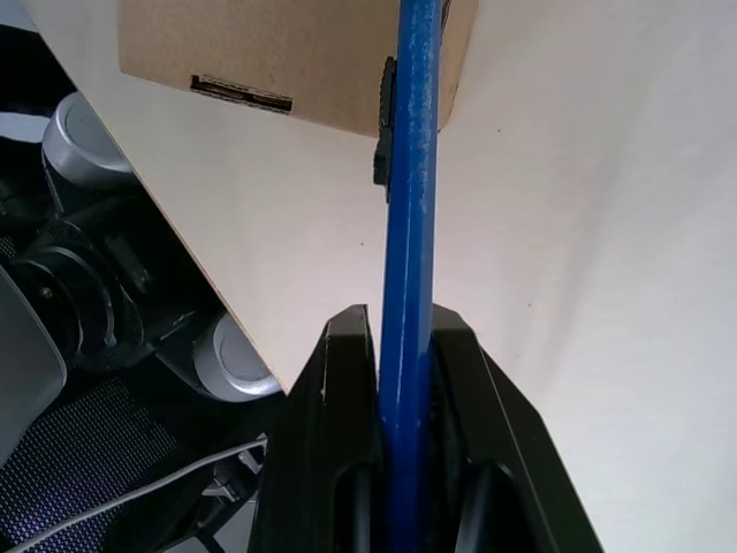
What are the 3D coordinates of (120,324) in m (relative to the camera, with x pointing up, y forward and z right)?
(-0.032, 0.297, -0.158)

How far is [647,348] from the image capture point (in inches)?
6.74

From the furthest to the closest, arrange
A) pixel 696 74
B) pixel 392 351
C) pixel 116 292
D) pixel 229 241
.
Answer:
1. pixel 116 292
2. pixel 229 241
3. pixel 696 74
4. pixel 392 351

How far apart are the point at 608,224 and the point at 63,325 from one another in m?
0.290

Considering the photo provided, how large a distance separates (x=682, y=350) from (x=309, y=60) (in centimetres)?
16.4

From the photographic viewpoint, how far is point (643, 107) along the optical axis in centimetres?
14.8

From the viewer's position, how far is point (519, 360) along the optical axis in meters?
0.189

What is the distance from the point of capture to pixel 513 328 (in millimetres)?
186

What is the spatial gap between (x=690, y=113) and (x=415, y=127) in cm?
12.6

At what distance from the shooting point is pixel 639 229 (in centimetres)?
16.0

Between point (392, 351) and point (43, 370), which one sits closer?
point (392, 351)

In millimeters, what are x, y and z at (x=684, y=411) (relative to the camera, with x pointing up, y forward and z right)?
(-52, 173, 125)

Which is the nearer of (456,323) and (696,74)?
(456,323)

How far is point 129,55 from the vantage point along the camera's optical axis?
123 mm

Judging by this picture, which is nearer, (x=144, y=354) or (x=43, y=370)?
(x=43, y=370)

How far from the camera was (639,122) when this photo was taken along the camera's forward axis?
150 mm

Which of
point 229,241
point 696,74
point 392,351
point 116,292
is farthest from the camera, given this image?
point 116,292

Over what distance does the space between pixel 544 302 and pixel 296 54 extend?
0.129 metres

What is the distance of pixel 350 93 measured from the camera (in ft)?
0.364

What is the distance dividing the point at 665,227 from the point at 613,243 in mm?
17

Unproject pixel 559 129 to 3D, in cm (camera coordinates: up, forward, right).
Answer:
(5.1, 15.9, 6.9)

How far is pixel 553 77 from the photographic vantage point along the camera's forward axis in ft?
0.506

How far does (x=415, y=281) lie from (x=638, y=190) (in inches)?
5.04
